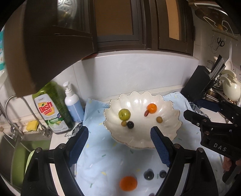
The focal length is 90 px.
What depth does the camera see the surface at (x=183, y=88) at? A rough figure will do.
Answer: 19 in
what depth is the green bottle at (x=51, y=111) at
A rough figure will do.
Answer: 10 in
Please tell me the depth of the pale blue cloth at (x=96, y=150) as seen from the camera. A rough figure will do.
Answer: 11 in
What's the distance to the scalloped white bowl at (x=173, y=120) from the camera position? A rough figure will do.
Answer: 12 in
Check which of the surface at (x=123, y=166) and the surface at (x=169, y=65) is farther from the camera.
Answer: the surface at (x=169, y=65)
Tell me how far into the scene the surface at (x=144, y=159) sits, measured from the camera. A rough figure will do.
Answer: 9 in
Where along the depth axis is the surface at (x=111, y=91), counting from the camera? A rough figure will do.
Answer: 16 in
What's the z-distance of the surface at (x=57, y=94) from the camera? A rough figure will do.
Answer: 10 in
